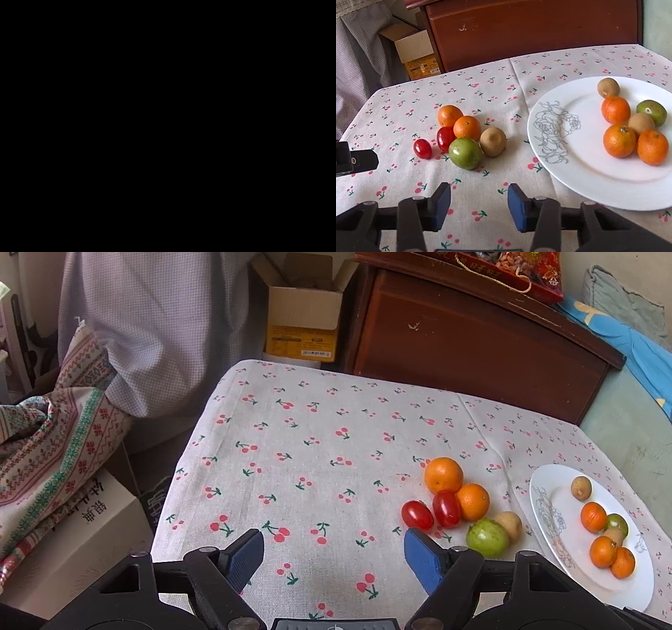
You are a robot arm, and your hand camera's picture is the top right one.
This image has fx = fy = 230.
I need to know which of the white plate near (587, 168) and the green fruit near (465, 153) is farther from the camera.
the green fruit
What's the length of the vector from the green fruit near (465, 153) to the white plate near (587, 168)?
roughly 10.8cm
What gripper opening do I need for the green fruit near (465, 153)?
roughly 3.3cm
